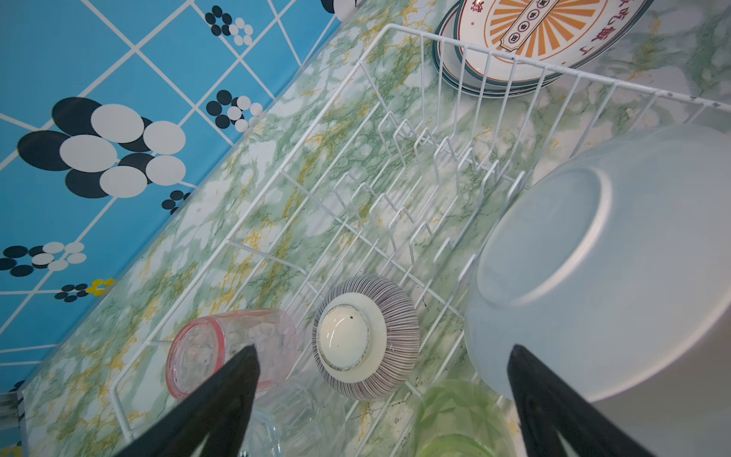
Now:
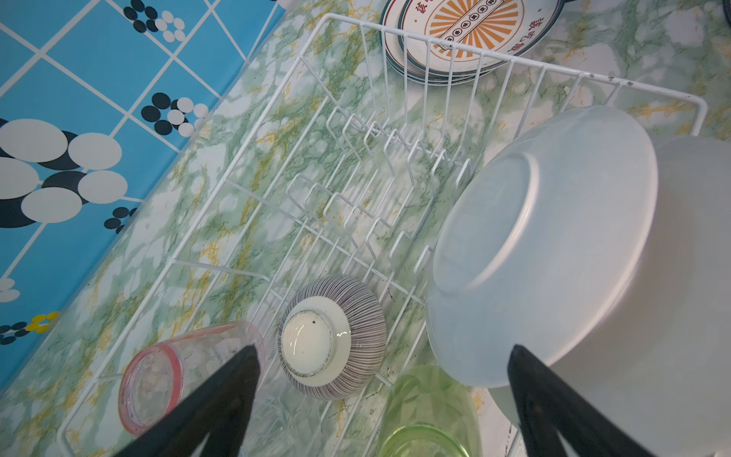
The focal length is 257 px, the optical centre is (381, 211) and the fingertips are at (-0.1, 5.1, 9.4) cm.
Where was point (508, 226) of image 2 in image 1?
[571, 243]
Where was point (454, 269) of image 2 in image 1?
[503, 282]
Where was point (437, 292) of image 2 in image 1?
[481, 303]
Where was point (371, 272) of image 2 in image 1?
[407, 277]
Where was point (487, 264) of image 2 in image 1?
[544, 280]
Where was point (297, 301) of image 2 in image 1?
[334, 296]
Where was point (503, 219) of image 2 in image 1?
[565, 236]
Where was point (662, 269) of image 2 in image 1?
out of view
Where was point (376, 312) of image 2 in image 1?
[411, 317]
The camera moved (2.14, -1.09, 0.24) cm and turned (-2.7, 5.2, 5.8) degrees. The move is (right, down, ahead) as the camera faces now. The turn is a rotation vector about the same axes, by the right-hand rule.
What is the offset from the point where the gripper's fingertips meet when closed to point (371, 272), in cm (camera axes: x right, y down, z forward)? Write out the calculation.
In image 1: (407, 277)
Lens distortion: small
With the camera's turn undone = (407, 277) rotated by (2.7, -5.2, -5.8) degrees = (389, 262)
Disparity in x = 389 - 371 = 18 px
Pixels from centre = 389 - 381 = 8 px
Depth = (focal length × move right - pixels from centre × move ahead) / disparity = (257 × 2.14 - 8 × 0.24) / 18 = (549.98 - 1.92) / 18 = 548.06 / 18 = 30.4 cm
Right of the camera ≈ -1.2 cm
Down from the camera ≈ 6.7 cm
From the fingertips = (right, down, depth) - fingertips = (-1.2, 6.7, 30.4) - (-0.1, 5.1, 9.4) = (-1.1, 1.6, 21.0) cm
Is that point where the fingertips would close? no
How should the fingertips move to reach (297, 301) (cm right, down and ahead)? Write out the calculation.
In image 1: (334, 296)
Lens distortion: small
With the camera's turn undone = (334, 296) rotated by (2.7, -5.2, -5.8) degrees = (319, 290)
Disparity in x = 319 - 297 = 22 px
Pixels from centre = 319 - 381 = -62 px
Depth = (focal length × move right - pixels from centre × move ahead) / disparity = (257 × 2.14 - (-62) × 0.24) / 22 = (549.98 - (-14.88)) / 22 = 564.86 / 22 = 25.7 cm
Right of the camera ≈ -8.5 cm
Down from the camera ≈ 8.5 cm
From the fingertips = (right, down, depth) - fingertips = (-8.5, 8.5, 25.7) - (-0.1, 5.1, 9.4) = (-8.4, 3.4, 16.3) cm
Is that point where the fingertips would close? no
